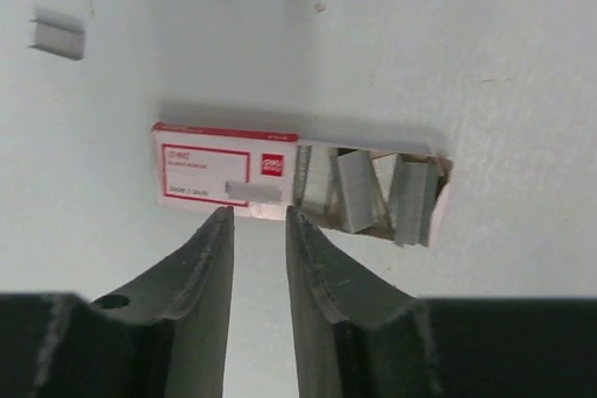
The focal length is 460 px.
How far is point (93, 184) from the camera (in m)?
0.239
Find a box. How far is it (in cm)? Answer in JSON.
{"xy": [371, 191], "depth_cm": 20.5}
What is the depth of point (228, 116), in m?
0.211
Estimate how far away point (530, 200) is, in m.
0.194
